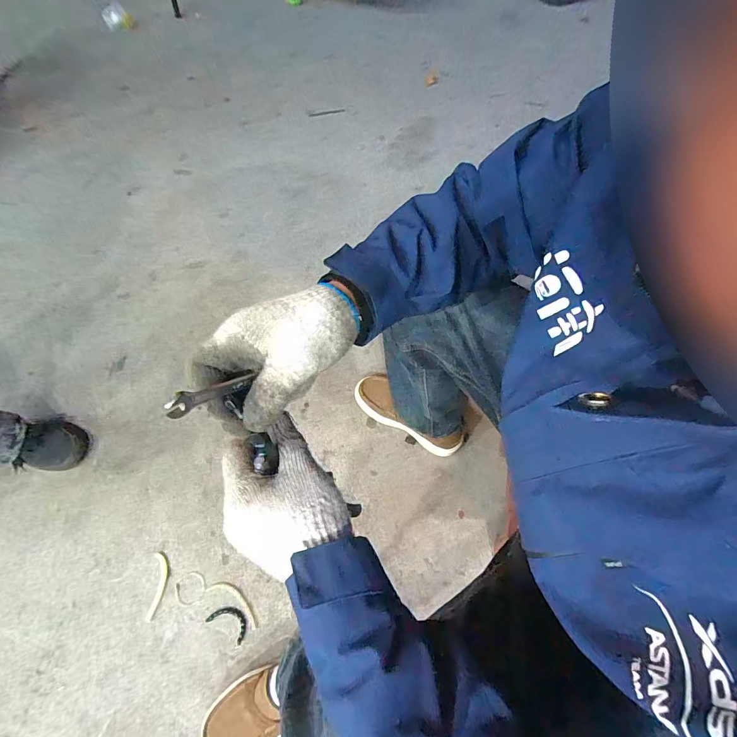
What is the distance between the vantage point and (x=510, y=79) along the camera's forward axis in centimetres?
147.0

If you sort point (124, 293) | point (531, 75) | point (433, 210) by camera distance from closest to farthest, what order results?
point (433, 210), point (124, 293), point (531, 75)

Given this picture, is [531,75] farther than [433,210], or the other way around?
[531,75]

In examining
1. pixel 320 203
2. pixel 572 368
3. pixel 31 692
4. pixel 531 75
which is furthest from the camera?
pixel 531 75

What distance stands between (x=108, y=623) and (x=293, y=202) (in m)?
1.233

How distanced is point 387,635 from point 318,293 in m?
0.244

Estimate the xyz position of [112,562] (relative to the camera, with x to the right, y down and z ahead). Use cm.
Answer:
(-53.2, 40.3, 76.4)

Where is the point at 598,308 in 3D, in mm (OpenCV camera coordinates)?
(152, -40, 243)

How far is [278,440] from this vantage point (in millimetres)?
312

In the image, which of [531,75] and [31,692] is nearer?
[31,692]

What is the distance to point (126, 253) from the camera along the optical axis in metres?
1.179

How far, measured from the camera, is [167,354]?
101.8 centimetres

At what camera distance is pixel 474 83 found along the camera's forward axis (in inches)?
58.73

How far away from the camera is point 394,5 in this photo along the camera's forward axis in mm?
1714

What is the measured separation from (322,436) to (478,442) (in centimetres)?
36.9

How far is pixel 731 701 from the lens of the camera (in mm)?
148

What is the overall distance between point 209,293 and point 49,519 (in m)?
0.666

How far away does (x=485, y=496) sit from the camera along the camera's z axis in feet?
2.648

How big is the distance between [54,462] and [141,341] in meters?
0.360

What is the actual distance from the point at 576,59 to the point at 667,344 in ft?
6.064

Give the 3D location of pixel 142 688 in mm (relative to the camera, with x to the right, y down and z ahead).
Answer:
(-406, 577, 662)

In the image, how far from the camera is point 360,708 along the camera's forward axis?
0.212 m
